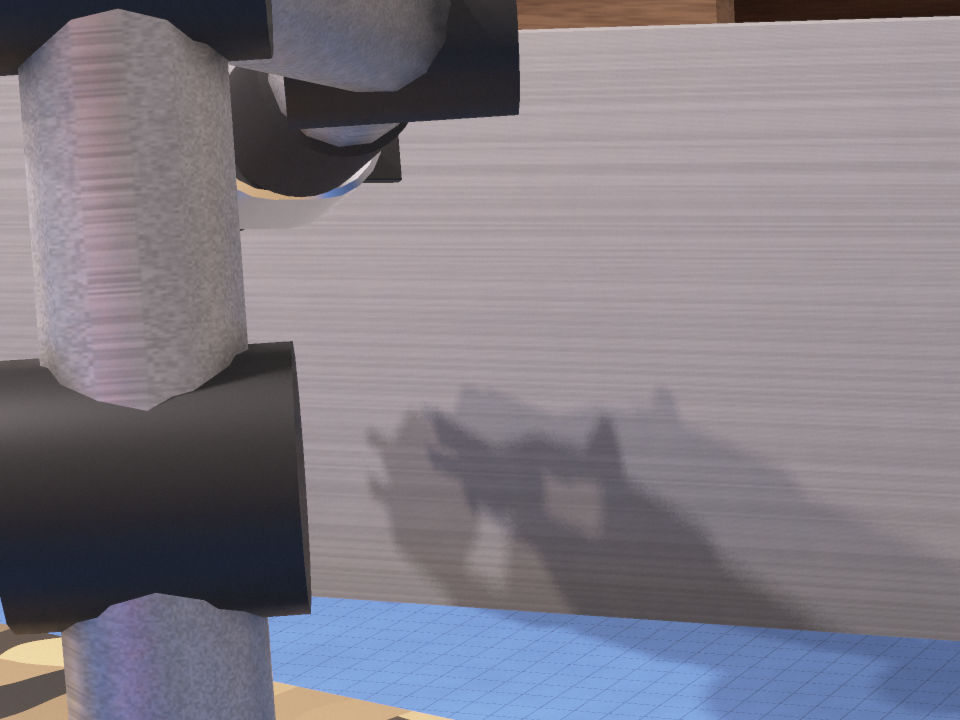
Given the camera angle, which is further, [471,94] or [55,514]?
[471,94]

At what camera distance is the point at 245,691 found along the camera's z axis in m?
0.74

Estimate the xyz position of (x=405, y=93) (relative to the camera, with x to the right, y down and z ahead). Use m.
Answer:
(-0.024, -0.085, 0.941)

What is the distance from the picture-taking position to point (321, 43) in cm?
83.7

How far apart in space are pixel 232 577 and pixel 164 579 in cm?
1.7

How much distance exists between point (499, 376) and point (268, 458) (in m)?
0.58

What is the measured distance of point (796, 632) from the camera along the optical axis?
1.19 metres

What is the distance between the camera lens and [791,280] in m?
1.23

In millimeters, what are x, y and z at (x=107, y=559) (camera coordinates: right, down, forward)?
(-91, 49, 718)

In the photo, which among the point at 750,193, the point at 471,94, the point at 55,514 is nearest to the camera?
the point at 55,514

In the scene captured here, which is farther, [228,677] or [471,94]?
[471,94]

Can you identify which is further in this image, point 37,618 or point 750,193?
point 750,193

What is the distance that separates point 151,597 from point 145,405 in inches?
1.89

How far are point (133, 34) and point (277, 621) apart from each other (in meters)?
0.57

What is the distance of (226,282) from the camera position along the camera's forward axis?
73.3 centimetres

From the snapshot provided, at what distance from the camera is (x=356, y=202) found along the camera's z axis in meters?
1.31

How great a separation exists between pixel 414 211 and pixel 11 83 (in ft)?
0.72

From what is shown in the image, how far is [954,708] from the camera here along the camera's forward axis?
42.24 inches

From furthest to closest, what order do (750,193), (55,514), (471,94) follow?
(750,193), (471,94), (55,514)

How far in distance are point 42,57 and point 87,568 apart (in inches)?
4.96

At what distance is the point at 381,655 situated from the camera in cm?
119.3

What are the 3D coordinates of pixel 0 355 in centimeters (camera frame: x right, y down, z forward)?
(-23.2, -0.2, 141.9)

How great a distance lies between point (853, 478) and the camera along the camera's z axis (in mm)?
1229
